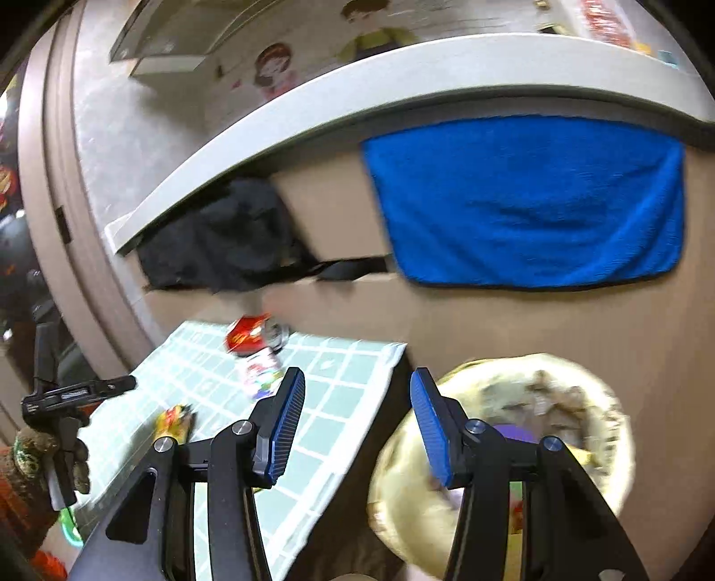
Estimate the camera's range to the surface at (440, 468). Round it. 0.07 m
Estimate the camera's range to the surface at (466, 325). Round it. 0.31 m
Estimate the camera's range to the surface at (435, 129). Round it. 0.21 m
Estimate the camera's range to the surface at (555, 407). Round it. 0.24 m
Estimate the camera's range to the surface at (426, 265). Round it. 0.28 m
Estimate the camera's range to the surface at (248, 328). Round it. 0.42 m
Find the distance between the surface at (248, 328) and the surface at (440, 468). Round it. 0.40 m
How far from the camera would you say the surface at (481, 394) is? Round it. 0.27 m
